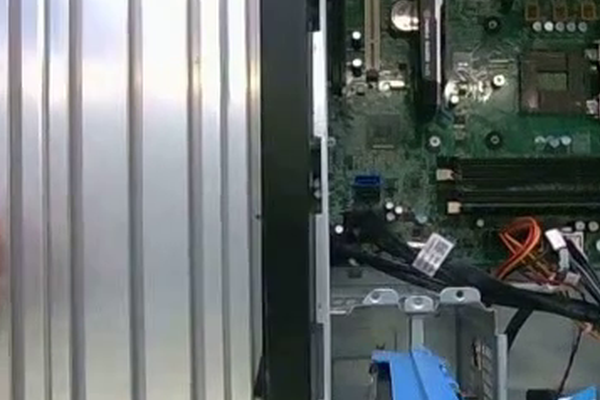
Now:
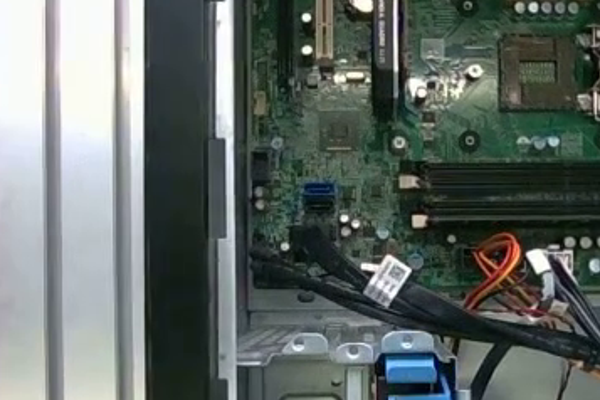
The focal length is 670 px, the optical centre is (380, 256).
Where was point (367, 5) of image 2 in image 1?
[407, 25]
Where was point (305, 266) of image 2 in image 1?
[359, 245]
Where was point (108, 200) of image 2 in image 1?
[183, 191]
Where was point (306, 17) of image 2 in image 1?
[356, 35]
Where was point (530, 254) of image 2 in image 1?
[548, 234]
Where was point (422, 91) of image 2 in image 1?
[455, 98]
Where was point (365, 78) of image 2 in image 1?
[406, 86]
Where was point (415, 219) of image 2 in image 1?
[451, 205]
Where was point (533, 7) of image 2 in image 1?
[548, 26]
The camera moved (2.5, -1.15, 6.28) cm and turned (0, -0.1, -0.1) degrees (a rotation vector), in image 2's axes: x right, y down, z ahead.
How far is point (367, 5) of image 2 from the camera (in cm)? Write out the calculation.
In image 1: (407, 25)
Lens distortion: small
Corrected for the turn = (407, 25) rotated by (0, 0.1, 0.1) degrees = (409, 25)
Disparity in x = 409 − 367 = 42 px
Pixels from centre = 409 − 380 = 29 px
Depth = (focal length × move right − pixels from centre × move ahead) ÷ disparity = (670 × 2.5 − 29 × 6.28) ÷ 42 = (1675 − 182.12) ÷ 42 = 1492.88 ÷ 42 = 35.5 cm
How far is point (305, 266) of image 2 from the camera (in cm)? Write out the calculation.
In image 1: (359, 245)
Lens distortion: small
Corrected for the turn = (359, 245) rotated by (0, 0.1, 0.1) degrees = (360, 245)
Disparity in x = 360 − 305 = 55 px
Pixels from centre = 360 − 380 = -20 px
Depth = (focal length × move right − pixels from centre × move ahead) ÷ disparity = (670 × 2.5 − (-20) × 6.28) ÷ 55 = (1675 − (-125.6)) ÷ 55 = 1800.6 ÷ 55 = 32.7 cm
